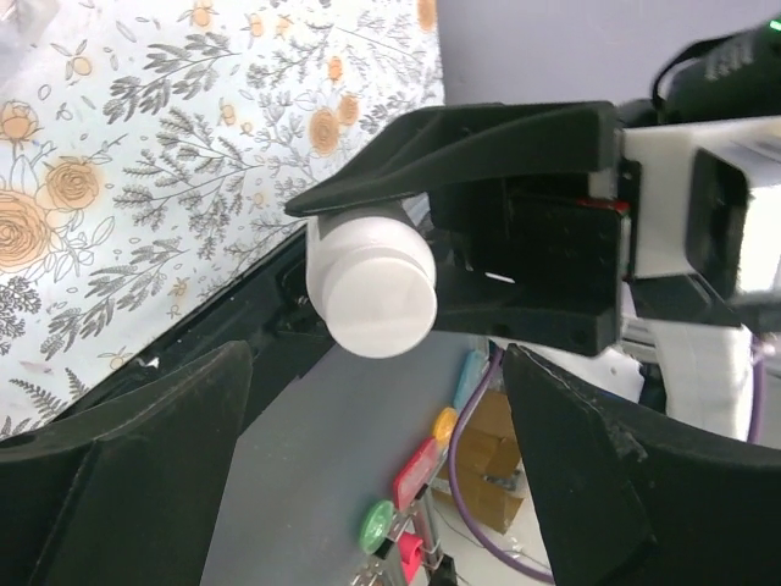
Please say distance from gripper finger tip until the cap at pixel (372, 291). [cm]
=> about 2.3 cm
